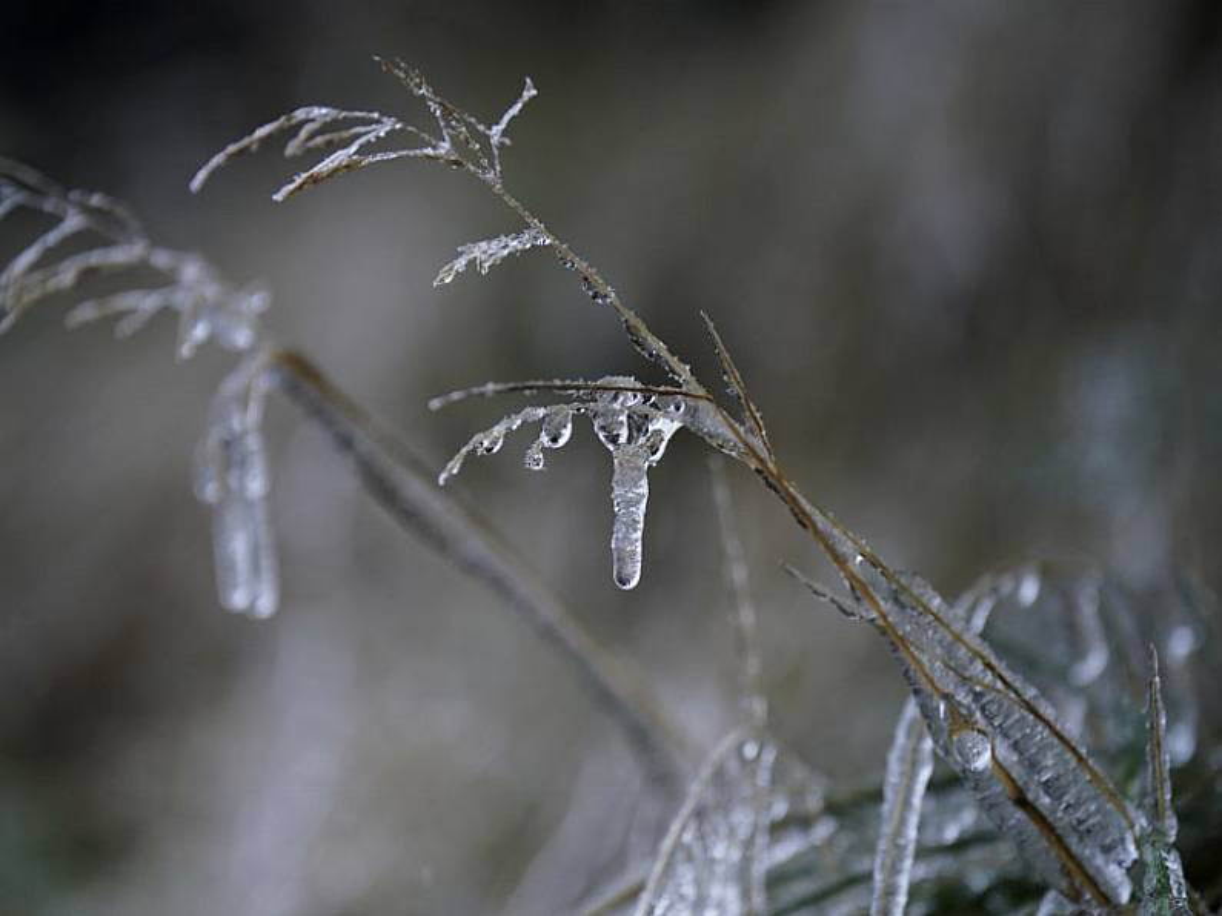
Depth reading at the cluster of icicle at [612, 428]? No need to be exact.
Around 226mm.
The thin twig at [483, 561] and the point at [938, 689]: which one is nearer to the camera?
The point at [938, 689].
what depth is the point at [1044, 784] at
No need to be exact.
Around 226mm.
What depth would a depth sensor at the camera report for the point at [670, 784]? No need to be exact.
Around 306mm.
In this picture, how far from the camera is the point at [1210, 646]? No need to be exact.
Around 306mm.
